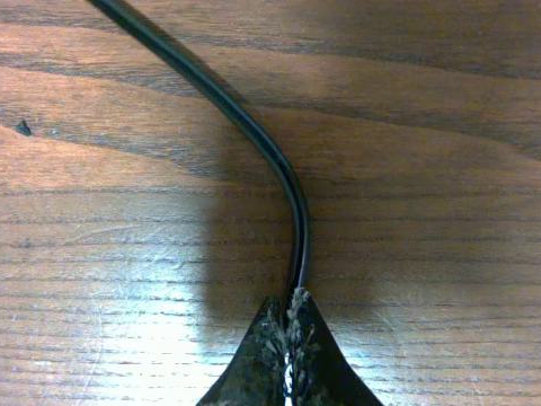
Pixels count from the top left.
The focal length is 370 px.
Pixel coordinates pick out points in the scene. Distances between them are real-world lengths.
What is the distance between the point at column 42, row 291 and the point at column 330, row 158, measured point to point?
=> 9.0 cm
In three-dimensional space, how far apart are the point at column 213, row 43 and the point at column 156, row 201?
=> 4.4 cm
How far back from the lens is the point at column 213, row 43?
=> 9.4 cm
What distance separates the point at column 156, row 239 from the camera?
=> 10.2 cm
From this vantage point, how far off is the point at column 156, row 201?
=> 10.0 cm
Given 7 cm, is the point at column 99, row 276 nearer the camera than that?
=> no
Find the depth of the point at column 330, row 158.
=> 9.6 cm
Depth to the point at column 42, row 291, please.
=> 10.6 cm
